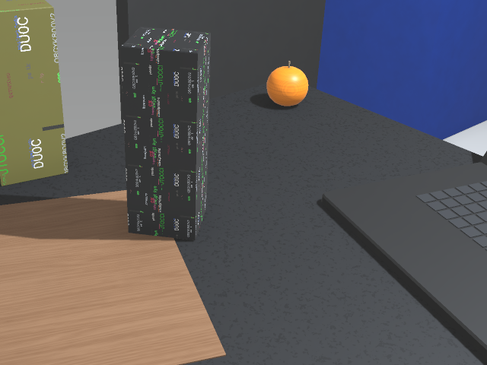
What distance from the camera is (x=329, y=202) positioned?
75.7 cm

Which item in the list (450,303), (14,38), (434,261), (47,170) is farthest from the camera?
(47,170)

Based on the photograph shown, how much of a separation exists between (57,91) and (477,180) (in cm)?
50.4

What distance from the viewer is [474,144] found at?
256.0 cm

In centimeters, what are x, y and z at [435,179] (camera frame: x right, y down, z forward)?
(23.1, -0.4, 81.5)

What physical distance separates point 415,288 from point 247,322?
165 mm

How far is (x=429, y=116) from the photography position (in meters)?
2.437

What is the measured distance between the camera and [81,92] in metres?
2.833

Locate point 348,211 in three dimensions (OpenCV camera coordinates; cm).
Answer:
(11.4, 3.1, 73.9)

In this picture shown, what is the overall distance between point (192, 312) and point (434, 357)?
0.208m

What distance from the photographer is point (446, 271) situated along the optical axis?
0.648 meters

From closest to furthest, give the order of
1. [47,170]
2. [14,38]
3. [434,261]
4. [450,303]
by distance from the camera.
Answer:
[450,303], [434,261], [14,38], [47,170]

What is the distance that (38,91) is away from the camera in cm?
74.6

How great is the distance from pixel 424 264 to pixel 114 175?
37.5 centimetres

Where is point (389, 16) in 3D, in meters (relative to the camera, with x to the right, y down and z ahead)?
(0.512, -0.581, 2.364)

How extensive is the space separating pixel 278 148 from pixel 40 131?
30.5 cm

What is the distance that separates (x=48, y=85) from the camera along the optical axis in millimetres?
749

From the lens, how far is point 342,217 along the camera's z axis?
0.735 m

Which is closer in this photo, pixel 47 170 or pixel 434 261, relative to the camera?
pixel 434 261

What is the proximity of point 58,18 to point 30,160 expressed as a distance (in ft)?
10.613

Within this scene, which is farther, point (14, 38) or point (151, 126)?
point (14, 38)

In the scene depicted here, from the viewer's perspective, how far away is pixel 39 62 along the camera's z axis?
73.3 cm

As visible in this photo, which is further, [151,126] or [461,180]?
[461,180]
